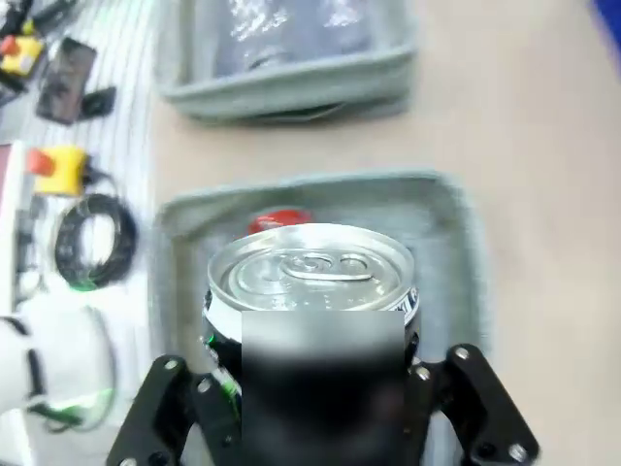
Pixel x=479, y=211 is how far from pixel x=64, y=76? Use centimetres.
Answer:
59.0 centimetres
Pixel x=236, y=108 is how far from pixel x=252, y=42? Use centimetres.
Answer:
6.5 centimetres
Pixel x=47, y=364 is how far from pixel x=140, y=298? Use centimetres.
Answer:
16.8 centimetres
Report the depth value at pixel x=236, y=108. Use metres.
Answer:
0.267 metres
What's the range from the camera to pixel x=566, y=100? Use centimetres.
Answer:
30.3 centimetres
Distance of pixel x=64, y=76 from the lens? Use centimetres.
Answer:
40.3 centimetres
